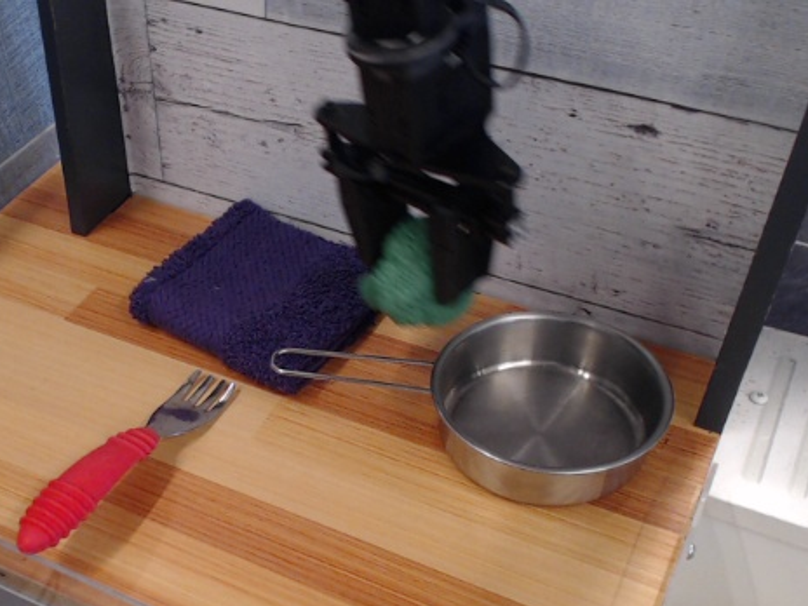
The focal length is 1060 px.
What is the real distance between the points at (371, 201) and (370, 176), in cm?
1.1
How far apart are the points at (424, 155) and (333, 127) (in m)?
0.051
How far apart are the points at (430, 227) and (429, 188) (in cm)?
1.8
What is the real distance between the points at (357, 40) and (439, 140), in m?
0.050
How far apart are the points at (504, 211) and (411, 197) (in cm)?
4.6
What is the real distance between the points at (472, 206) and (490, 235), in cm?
1.3
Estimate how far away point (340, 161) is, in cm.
44.3
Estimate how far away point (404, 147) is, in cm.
40.4
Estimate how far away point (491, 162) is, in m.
0.394
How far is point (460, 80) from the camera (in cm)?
40.0
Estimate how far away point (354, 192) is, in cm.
44.1
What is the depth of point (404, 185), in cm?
42.8
